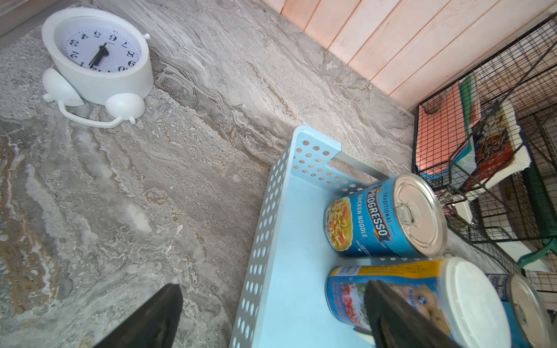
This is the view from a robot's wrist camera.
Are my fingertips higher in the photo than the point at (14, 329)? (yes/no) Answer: Yes.
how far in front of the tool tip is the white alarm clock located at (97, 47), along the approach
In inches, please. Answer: Roughly 7.1 in.
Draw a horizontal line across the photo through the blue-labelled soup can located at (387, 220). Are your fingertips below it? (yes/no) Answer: Yes.
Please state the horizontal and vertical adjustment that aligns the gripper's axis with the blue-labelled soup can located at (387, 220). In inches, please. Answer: Move 4.5 in to the right and 1.4 in down.
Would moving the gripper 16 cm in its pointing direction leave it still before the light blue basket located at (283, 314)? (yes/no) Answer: No
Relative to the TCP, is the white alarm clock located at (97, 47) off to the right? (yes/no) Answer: No
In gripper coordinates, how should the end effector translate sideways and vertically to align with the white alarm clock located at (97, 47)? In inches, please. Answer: In the gripper's own frame, pointing the fingers straight at the white alarm clock located at (97, 47) calls for a shift of 7.4 in to the left and 4.3 in up.
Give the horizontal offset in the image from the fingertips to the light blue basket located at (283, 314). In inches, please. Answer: 0.4 in to the right or so.
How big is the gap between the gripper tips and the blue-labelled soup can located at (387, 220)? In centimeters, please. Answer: Distance is 15.1 cm.
